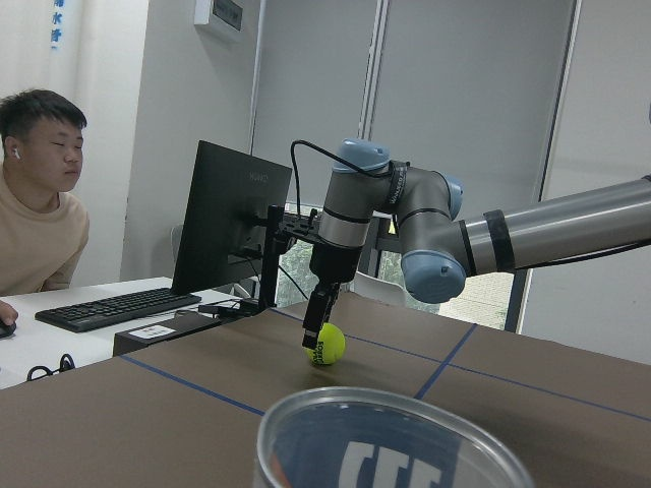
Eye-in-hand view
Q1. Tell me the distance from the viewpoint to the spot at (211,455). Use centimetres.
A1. roughly 47.3 cm

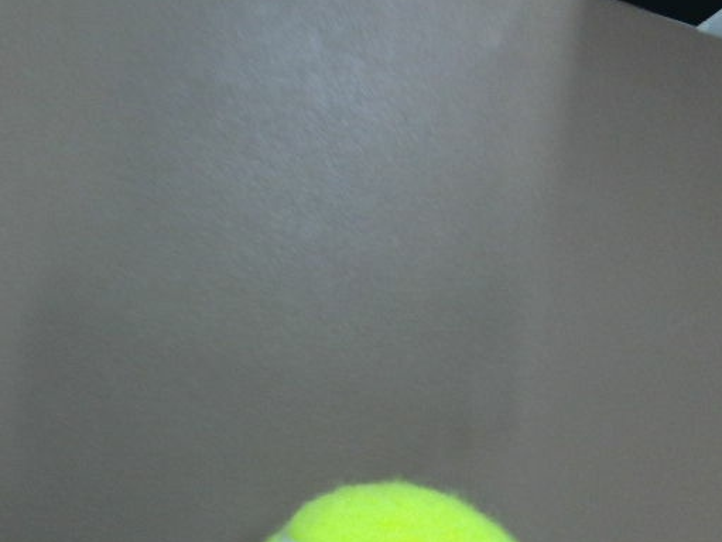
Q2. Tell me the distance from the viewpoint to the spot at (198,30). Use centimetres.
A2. roughly 19.0 cm

